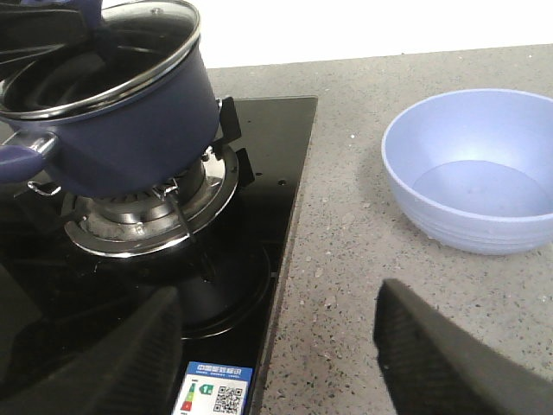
gripper-frame offset to the pot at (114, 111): Left 110 mm / up 25 mm / forward 193 mm.
the light-blue bowl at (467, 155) sideways correction: Right 173 mm.
range to the light-blue bowl: 384 mm.
